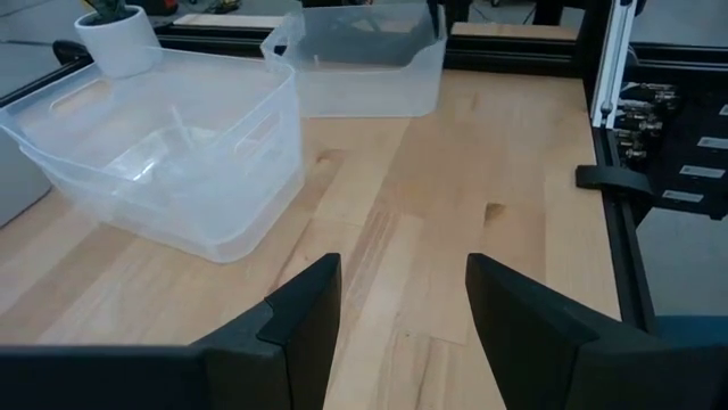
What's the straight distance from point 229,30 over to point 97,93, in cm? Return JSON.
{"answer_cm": 36.1}
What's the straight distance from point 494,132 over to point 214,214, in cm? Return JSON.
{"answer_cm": 28.6}
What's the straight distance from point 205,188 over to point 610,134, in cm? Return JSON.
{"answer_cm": 38.3}
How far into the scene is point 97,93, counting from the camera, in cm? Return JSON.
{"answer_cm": 32.9}
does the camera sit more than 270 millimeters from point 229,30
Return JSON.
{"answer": true}
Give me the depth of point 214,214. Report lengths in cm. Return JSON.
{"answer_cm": 25.9}
